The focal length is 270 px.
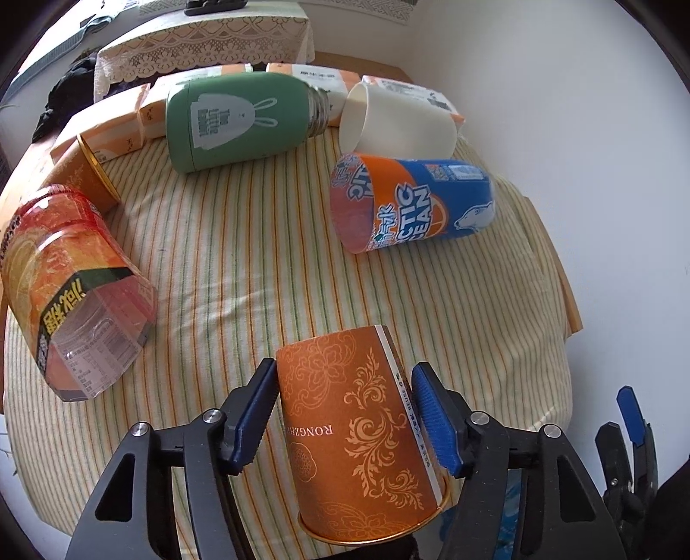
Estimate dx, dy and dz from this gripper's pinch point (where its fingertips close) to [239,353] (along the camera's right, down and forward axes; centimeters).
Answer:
(-6.2, 0.0, 1.3)

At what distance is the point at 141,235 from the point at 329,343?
0.530 feet

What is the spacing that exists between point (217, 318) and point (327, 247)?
3.48 inches

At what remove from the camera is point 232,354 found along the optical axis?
0.141m

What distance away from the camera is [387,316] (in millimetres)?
179

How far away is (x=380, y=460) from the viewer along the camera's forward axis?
0.079 meters

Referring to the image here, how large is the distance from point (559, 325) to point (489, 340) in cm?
16.9

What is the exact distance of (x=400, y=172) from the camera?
0.144 metres

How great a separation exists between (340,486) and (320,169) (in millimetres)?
224

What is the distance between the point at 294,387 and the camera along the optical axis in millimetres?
99

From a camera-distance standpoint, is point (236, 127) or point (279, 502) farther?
point (236, 127)

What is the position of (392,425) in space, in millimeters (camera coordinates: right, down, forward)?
(17, 48, 87)

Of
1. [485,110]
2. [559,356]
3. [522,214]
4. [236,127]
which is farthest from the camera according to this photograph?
[485,110]

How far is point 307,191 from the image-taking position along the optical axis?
0.653 ft

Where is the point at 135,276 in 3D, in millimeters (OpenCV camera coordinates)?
(-94, -7, 90)

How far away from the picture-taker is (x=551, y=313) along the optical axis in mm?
225

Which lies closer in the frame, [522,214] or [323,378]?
[323,378]

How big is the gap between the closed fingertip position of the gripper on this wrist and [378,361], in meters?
0.035

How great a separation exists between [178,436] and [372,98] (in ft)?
0.775

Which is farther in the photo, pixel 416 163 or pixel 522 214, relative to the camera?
pixel 522 214

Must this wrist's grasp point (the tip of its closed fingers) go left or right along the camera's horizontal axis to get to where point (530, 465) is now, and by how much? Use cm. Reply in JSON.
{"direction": "right", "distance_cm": 5.8}

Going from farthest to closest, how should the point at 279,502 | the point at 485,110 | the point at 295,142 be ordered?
the point at 485,110, the point at 295,142, the point at 279,502

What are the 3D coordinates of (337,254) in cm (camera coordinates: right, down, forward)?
(-0.6, -2.7, 18.5)

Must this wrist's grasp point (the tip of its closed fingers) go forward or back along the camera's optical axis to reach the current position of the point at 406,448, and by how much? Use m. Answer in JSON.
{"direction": "back", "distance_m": 0.046}

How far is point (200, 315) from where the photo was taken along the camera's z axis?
5.66 inches

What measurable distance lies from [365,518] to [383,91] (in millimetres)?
270

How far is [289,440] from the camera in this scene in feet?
0.312
